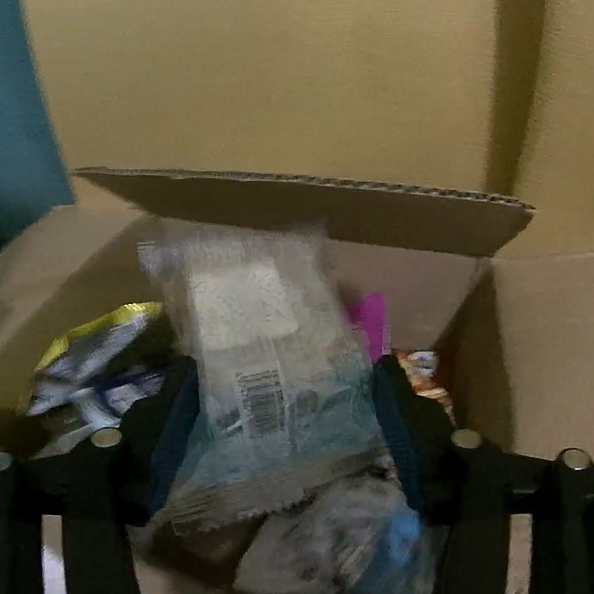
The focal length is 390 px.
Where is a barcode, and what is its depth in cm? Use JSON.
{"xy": [258, 416], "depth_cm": 11.5}
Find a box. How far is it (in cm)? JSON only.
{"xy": [562, 350], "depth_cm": 15.4}
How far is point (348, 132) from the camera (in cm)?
24.0
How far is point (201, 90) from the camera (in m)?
0.232
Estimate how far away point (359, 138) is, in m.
0.242
